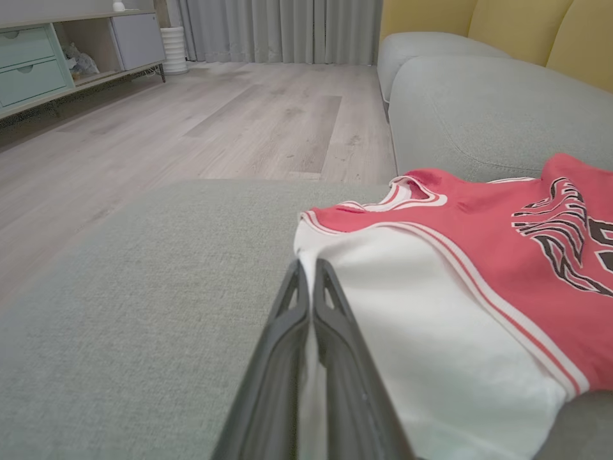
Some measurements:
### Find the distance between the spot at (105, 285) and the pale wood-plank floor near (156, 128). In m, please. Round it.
1.62 m.

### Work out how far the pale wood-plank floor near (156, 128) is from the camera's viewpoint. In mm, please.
1620 mm.

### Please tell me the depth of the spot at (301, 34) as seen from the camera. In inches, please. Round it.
122 in.

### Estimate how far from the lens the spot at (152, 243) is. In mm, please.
272 mm.

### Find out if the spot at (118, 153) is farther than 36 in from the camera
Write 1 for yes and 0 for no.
1

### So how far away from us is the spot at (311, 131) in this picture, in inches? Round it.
62 in.

